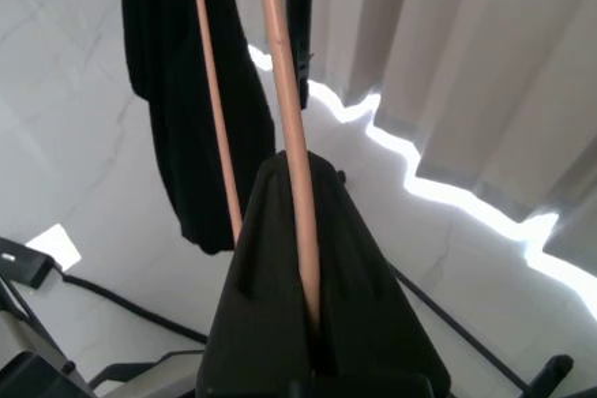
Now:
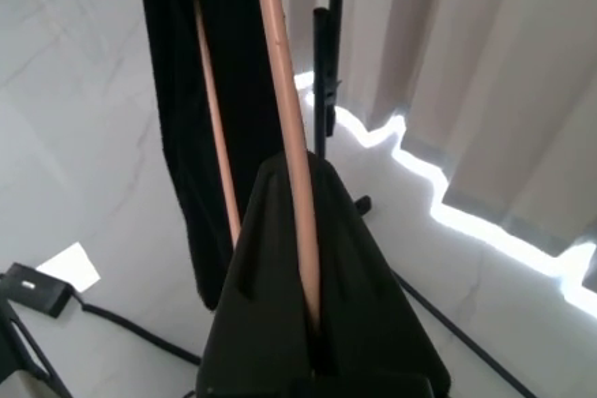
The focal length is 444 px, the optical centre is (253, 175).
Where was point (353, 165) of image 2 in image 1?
[330, 141]
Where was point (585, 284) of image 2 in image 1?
[545, 250]
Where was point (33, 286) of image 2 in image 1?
[13, 259]
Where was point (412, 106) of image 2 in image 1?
[384, 83]
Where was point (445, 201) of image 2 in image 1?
[417, 174]
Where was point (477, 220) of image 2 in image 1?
[446, 192]
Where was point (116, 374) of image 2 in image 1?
[97, 341]
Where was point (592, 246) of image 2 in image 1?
[554, 215]
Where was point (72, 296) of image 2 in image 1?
[53, 268]
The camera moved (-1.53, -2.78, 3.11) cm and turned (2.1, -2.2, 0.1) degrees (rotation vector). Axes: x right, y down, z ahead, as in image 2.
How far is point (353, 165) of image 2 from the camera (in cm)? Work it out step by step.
Same point in image 1: (330, 141)
Lens distortion: small
Corrected for the turn = (330, 141) rotated by (-2.1, 2.2, -0.1) degrees = (347, 157)
Disparity in y = 157 − 165 = -8 px, too small to triangulate
Depth ≈ 140.9 cm
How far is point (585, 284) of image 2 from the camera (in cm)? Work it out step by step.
Same point in image 1: (545, 250)
Lens distortion: too large to triangulate
Depth ≈ 104.1 cm
